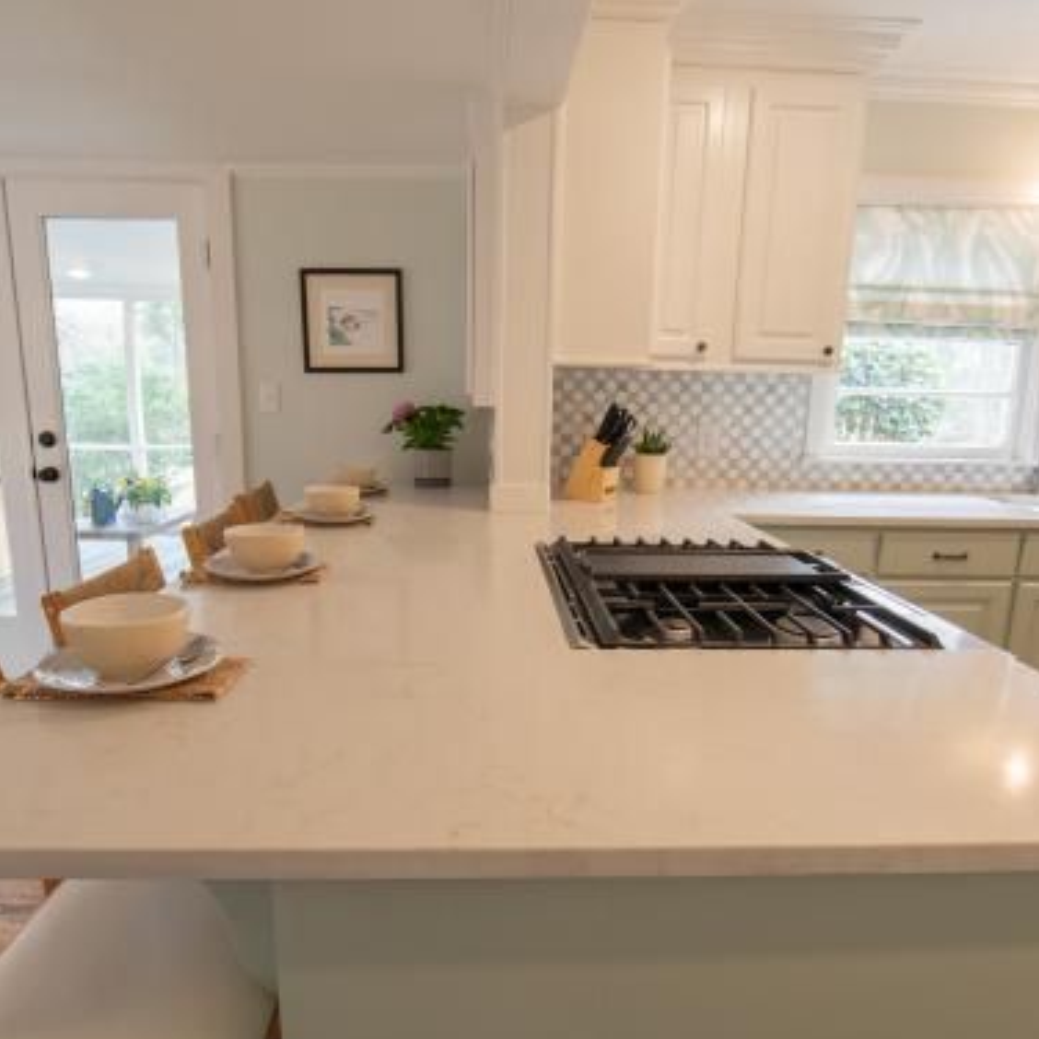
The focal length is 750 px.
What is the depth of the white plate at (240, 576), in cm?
141.0
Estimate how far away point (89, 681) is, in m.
0.909
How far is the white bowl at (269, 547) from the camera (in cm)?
138.7
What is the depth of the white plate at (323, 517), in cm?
198.9
